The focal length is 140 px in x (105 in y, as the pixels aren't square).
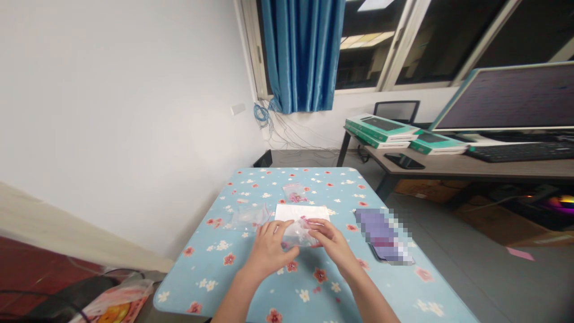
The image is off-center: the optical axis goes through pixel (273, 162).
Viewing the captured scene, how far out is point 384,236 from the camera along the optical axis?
14.41 inches

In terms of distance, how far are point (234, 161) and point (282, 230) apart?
3.209ft

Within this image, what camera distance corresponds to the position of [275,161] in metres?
2.109

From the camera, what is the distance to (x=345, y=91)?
2029 mm

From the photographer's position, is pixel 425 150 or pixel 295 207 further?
pixel 425 150

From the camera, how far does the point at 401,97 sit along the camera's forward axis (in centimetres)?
168.4

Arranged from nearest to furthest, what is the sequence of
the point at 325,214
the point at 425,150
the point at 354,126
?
the point at 325,214 → the point at 425,150 → the point at 354,126

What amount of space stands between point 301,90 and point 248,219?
185.2 cm

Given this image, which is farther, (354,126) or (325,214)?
(354,126)

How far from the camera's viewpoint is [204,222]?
474 mm

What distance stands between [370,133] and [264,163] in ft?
3.188

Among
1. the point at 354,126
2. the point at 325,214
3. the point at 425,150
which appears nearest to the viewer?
the point at 325,214

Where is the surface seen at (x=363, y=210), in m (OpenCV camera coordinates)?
(0.282, 0.201, 0.451)

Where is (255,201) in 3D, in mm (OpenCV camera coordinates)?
(-67, 193, 530)

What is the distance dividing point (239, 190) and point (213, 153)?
1.384ft

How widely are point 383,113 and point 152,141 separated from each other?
7.857ft

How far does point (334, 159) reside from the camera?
6.501 ft

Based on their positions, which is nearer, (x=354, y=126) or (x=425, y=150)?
(x=425, y=150)

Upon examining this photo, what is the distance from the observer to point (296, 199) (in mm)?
512

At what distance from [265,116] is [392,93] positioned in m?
1.591

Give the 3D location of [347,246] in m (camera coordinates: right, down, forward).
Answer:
(0.142, 0.216, 0.277)

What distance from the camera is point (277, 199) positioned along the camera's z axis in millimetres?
531

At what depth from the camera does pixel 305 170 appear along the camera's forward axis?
70.1 cm
